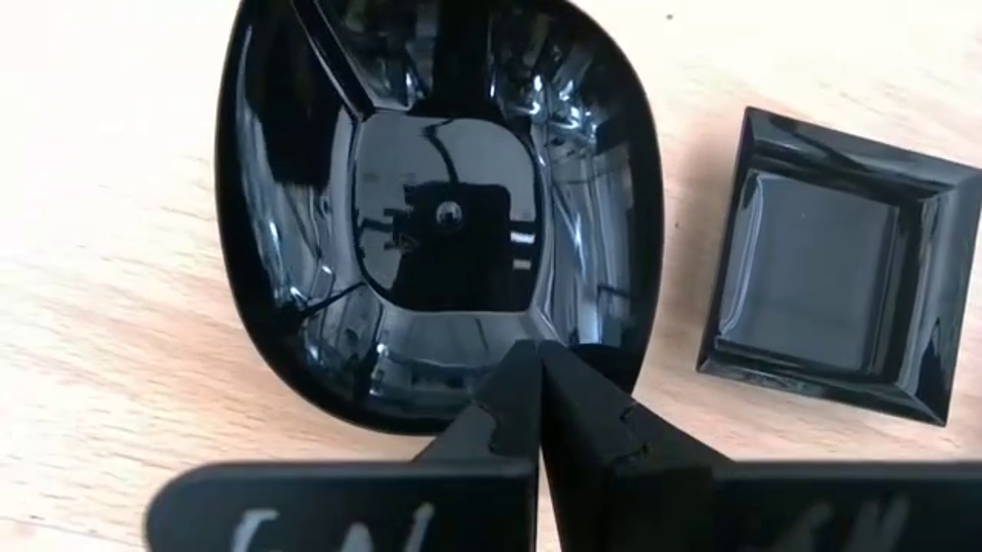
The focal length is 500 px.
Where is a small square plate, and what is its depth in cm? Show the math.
Location: (833, 327)
Edges: (821, 398), (869, 142)
Span in the image = sqrt((869 - 821)**2 + (398 - 142)**2) = 260 px
Real span ~ 6.4 cm
Distance from the camera = focal length * real span / span in the image = 500 * 6.4 / 260 = 12.3 cm
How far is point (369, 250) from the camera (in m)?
0.116
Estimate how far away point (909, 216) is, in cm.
12.4
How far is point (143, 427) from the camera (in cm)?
11.2
